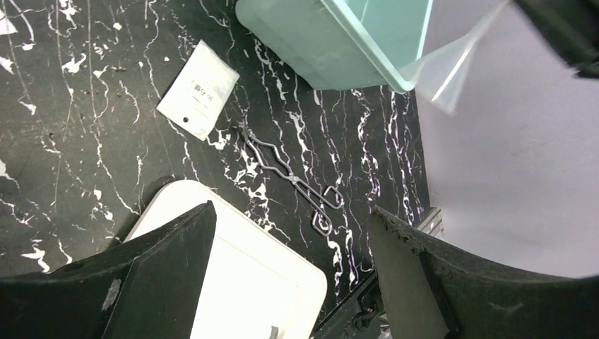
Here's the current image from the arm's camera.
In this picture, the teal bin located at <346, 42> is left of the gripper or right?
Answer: Right, as far as I can tell.
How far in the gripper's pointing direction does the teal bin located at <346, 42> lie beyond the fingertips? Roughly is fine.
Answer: Estimated 22 cm.
